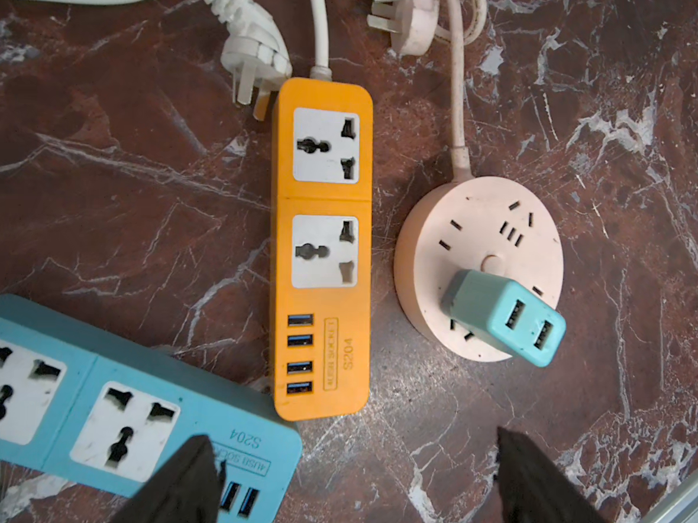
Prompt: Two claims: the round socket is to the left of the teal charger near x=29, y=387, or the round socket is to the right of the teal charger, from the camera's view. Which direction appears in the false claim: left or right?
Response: left

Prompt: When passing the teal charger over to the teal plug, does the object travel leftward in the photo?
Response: no

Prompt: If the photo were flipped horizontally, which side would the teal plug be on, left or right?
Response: left

